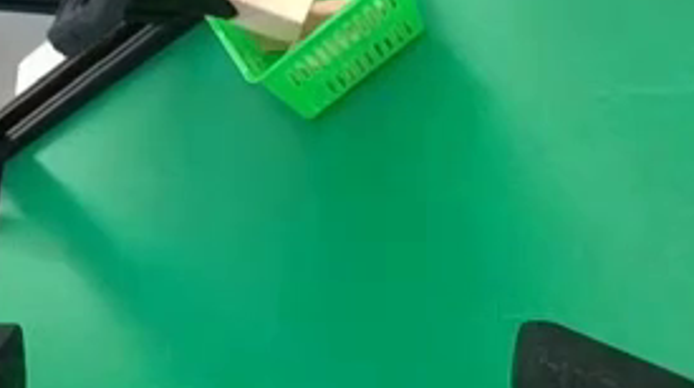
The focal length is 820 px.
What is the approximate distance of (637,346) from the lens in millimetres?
332

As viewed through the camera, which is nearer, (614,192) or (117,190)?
(614,192)

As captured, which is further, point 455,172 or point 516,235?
point 455,172

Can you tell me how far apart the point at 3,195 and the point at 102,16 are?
31.8 cm

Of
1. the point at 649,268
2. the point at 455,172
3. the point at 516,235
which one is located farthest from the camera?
the point at 455,172

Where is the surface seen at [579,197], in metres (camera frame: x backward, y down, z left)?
(-0.386, 0.002, -0.099)

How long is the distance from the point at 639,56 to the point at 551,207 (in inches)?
3.48

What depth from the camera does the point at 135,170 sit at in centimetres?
57.9

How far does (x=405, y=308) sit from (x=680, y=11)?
0.19 m

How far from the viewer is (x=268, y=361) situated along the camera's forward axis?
41.3cm

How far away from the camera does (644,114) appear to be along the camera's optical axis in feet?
1.30

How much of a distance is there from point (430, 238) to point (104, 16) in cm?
19.7

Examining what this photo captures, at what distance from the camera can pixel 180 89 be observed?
61.7 centimetres

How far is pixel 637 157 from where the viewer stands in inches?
15.15

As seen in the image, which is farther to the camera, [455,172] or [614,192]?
[455,172]

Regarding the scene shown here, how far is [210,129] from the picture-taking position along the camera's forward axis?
0.56m

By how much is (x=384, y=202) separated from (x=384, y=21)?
0.371 ft

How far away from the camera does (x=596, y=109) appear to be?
0.41m

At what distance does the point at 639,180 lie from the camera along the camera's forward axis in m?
0.38

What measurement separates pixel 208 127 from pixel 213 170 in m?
0.04

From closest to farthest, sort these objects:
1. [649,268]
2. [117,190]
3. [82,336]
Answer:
[649,268], [82,336], [117,190]

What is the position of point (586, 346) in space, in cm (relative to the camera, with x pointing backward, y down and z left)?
(-10.3, 1.8, -2.7)

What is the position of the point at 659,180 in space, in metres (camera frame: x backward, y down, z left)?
(-0.372, -0.005, -0.127)
